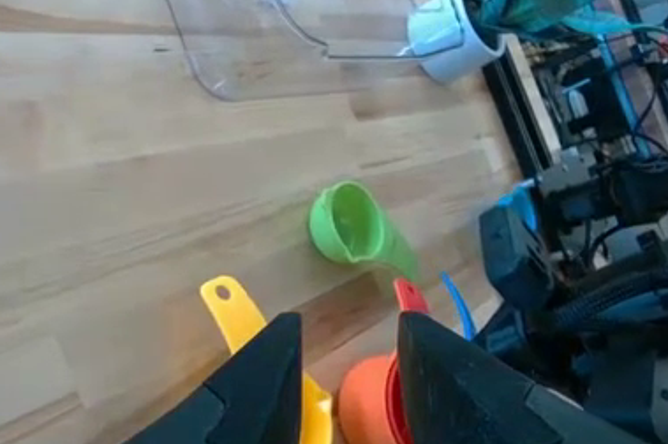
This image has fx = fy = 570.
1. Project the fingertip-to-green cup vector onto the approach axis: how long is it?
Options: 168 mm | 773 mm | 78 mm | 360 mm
360 mm
